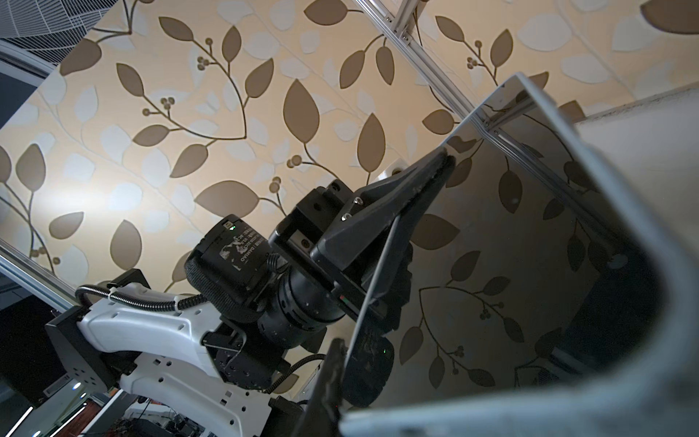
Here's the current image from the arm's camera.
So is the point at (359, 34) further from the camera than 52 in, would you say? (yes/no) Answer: no
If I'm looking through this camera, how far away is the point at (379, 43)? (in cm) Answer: 69.3
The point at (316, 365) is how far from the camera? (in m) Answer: 0.688
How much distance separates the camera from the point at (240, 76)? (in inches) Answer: 25.1
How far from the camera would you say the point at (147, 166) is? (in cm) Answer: 61.2
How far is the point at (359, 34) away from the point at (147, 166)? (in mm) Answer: 646
